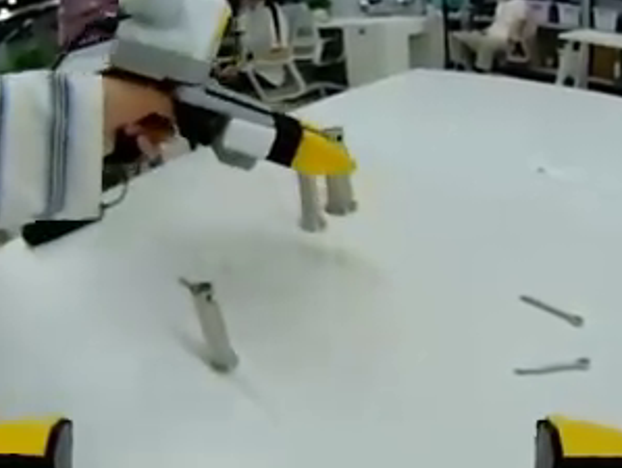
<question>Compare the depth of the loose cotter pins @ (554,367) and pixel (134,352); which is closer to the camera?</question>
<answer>The loose cotter pins @ (554,367).</answer>
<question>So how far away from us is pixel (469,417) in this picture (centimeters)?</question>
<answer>22.1 cm.</answer>
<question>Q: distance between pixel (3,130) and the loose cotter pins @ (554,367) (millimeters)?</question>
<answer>372 mm.</answer>
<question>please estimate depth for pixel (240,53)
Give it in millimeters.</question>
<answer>2311 mm.</answer>
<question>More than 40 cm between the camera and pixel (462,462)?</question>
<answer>No.</answer>
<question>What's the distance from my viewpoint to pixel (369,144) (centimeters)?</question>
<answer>62.1 cm.</answer>
